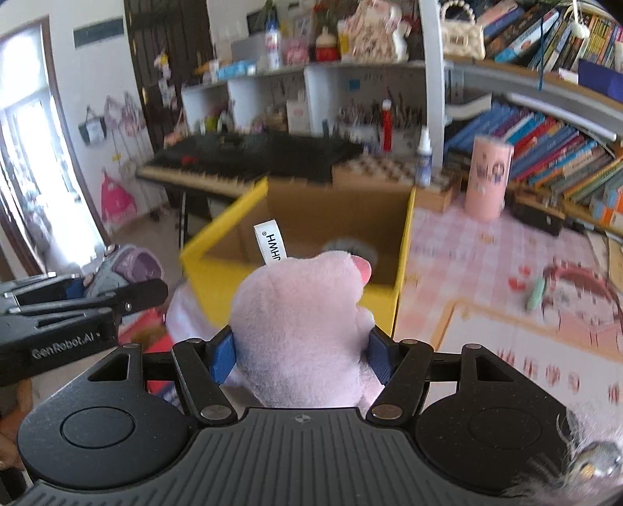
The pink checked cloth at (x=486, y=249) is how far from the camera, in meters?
0.431 m, roughly.

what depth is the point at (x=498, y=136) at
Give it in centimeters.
The point at (x=498, y=136) sits about 54.0 cm away.

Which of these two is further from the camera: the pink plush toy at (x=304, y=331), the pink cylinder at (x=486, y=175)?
The pink cylinder, I'd say.

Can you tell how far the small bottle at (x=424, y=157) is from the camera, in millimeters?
Estimated at 516 mm.

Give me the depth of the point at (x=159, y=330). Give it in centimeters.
Estimated at 103.4 cm.

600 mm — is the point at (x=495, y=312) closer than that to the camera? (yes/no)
yes

